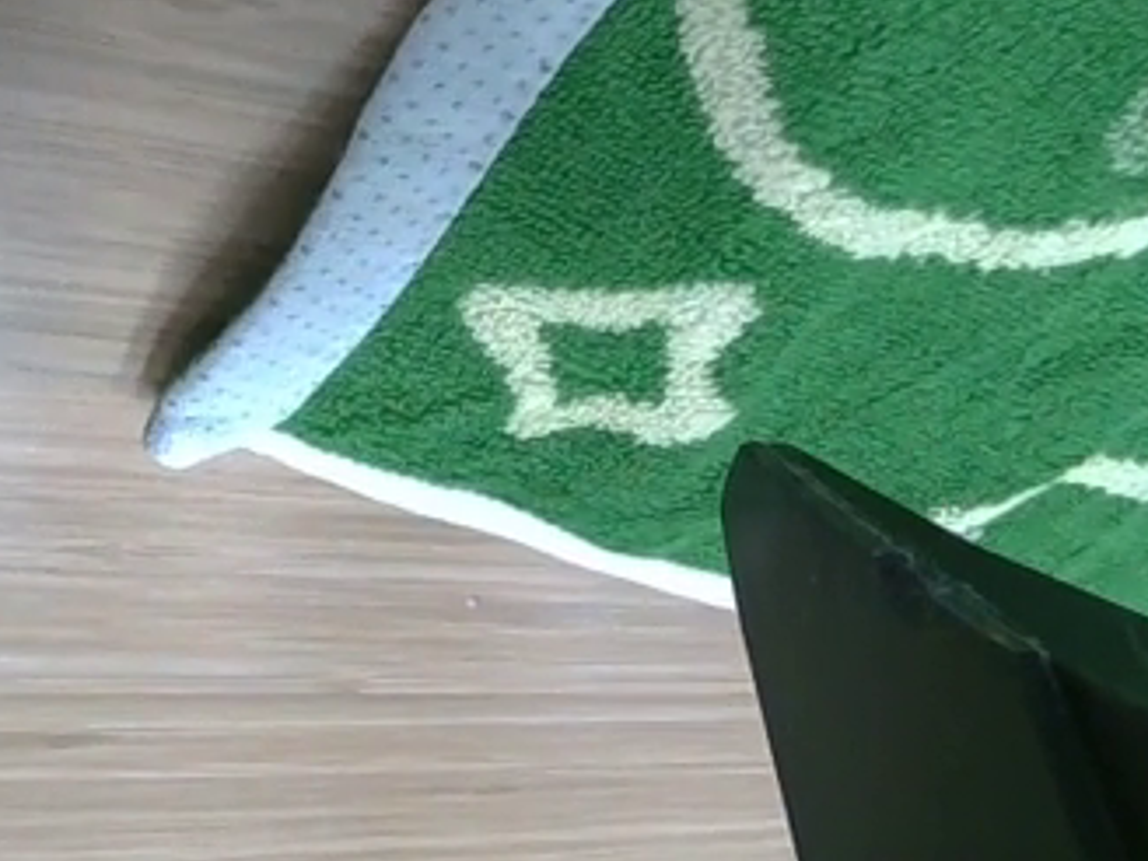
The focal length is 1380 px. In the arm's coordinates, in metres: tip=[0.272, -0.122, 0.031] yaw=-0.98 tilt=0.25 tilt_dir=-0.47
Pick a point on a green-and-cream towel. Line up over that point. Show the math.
Green-and-cream towel: pixel (953, 96)
Spot straight below the gripper: (312, 361)
Gap right in the image ≈ 0.076 m
Gap up in the image ≈ 0.025 m
Image right, in the arm's axes = (cos(yaw), sin(yaw)) = (cos(-0.98), sin(-0.98)) = (0.557, -0.830)
Image up, in the arm's axes = (-sin(yaw), cos(yaw)) = (0.830, 0.557)
Move = gap right × image right + gap up × image up = 0.076 × (0.557, -0.830) + 0.025 × (0.830, 0.557) = (0.063, -0.049) m
New position = tip + move = (0.272, -0.122) + (0.063, -0.049) = (0.335, -0.171) m
Distance to move = √(0.063² + (-0.049)²) = 0.080 m
Lined up already (within 0.02 m)? 0.080 ≥ 0.02, so no
